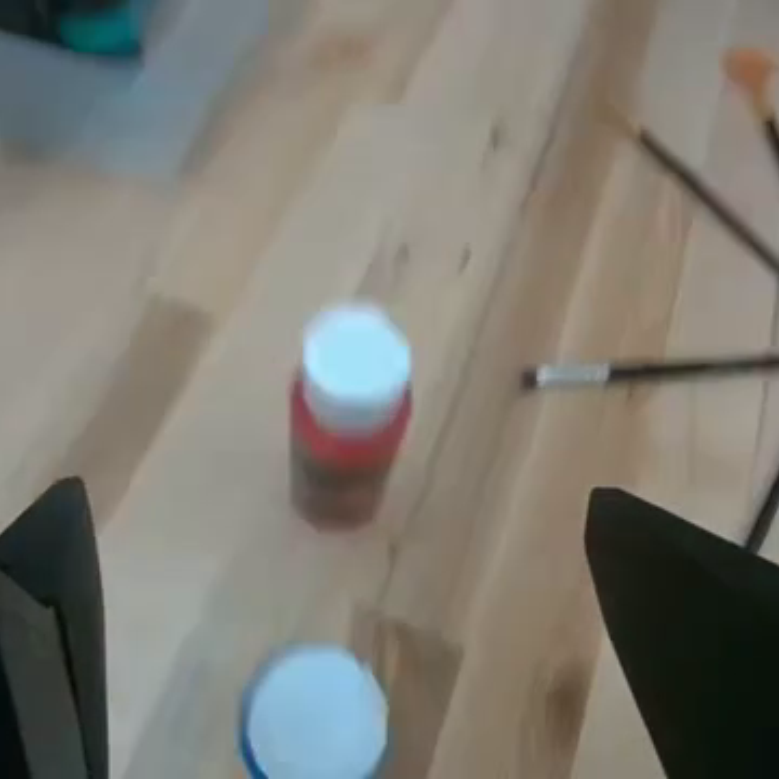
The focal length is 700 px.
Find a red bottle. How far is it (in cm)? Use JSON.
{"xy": [351, 388], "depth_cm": 16.4}
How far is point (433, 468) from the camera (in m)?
0.263
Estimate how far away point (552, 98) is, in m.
0.359
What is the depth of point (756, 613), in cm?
7.2
